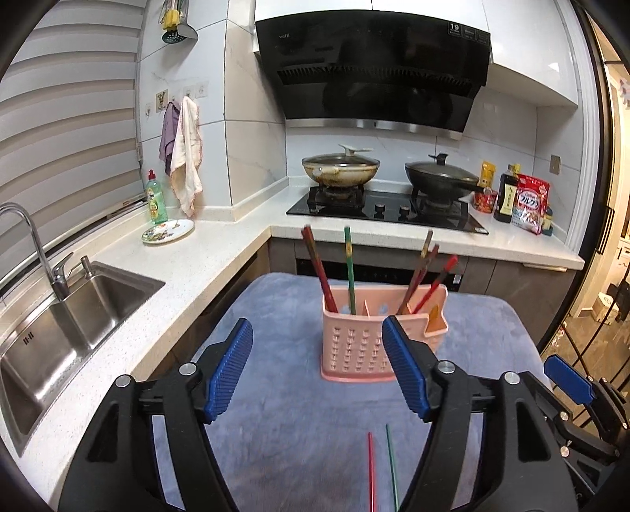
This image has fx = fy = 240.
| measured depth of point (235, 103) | 27.4 inches |
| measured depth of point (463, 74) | 23.6 inches |
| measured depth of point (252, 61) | 28.1 inches |
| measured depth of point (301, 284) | 23.5 inches |
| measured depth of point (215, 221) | 32.9 inches |
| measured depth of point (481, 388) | 2.5 inches |
